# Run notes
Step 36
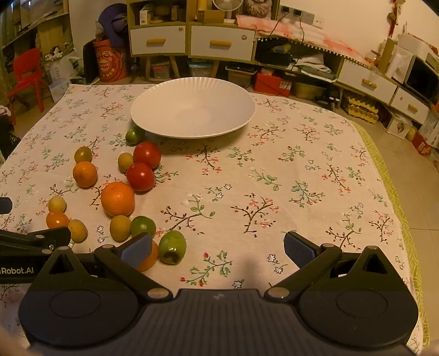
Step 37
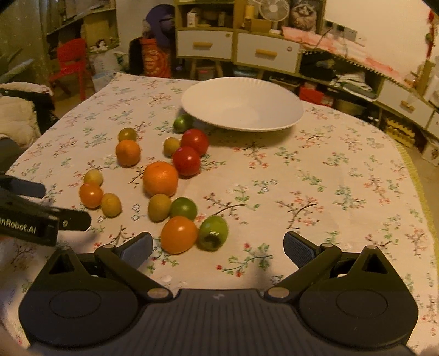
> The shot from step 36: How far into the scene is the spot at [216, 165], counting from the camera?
approx. 28.1 centimetres
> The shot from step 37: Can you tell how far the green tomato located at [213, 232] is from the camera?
approx. 17.6 centimetres
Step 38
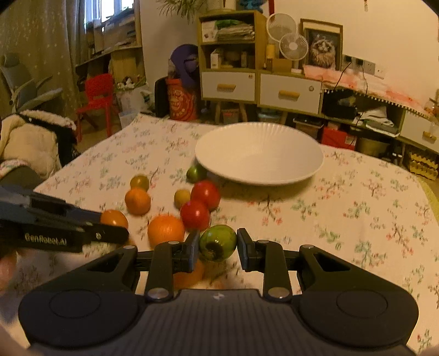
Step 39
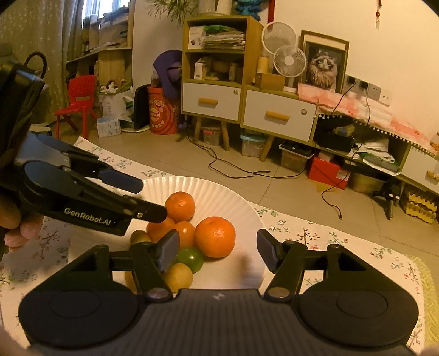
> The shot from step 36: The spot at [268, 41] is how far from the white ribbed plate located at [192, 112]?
approx. 91.5 centimetres
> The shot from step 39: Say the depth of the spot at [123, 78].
approx. 153.7 centimetres
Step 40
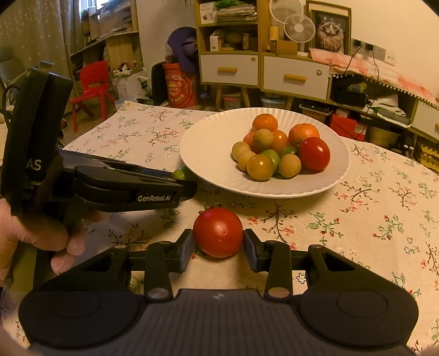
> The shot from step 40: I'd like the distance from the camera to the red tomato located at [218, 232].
approx. 13.1 centimetres
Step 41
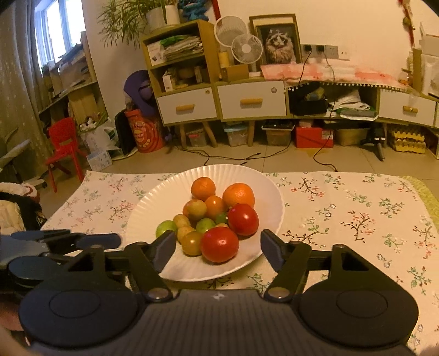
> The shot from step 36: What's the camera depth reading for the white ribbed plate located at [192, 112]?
approx. 35.7 centimetres
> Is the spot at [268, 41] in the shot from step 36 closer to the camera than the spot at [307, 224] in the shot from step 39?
nope
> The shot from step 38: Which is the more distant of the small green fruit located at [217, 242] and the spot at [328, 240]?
the spot at [328, 240]
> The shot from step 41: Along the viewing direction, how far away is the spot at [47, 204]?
approx. 116.4 centimetres
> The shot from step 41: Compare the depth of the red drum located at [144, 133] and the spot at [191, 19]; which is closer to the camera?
the spot at [191, 19]
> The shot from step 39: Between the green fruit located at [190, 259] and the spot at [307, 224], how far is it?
approx. 17.3 centimetres
